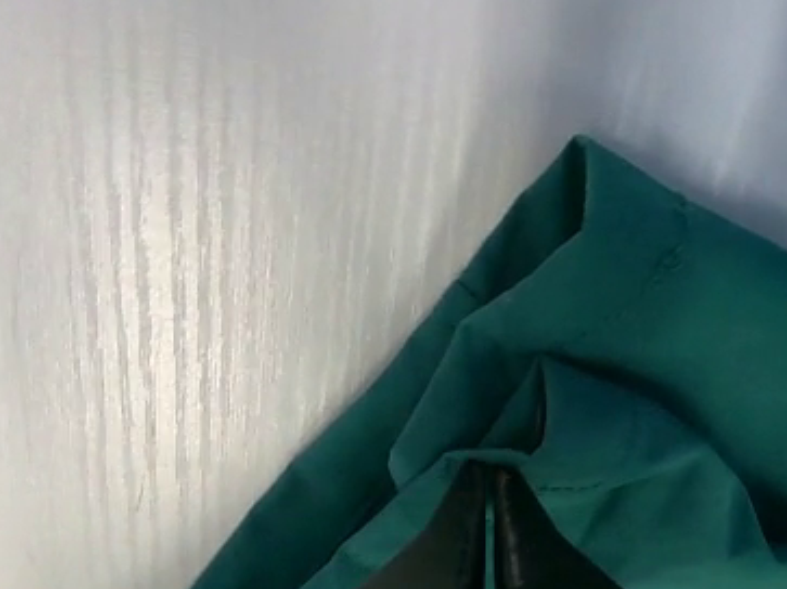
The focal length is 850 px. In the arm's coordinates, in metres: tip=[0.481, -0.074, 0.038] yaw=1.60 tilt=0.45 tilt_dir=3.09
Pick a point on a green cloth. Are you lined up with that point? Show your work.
Green cloth: at (746, 449)
Going straight down, the gripper lands at: (482, 431)
Gap right in the picture: about 0.048 m
Gap up in the picture: about 0.001 m
Picture right, in the arm's axes = (cos(yaw), sin(yaw)) = (cos(1.60), sin(1.60)) = (-0.029, 1.000)
Picture up, in the arm's axes = (-sin(yaw), cos(yaw)) = (-1.000, -0.029)
Move = gap right * picture right + gap up * picture up = 0.048 * (-0.029, 1.000) + 0.001 * (-1.000, -0.029) = (-0.002, 0.048) m
Target = tip + move = (0.481, -0.074) + (-0.002, 0.048) = (0.479, -0.026) m
Length of the move = sqrt((-0.002)^2 + 0.048^2) = 0.048 m
Lined up (within 0.02 m)? 0.048 >= 0.02, so no
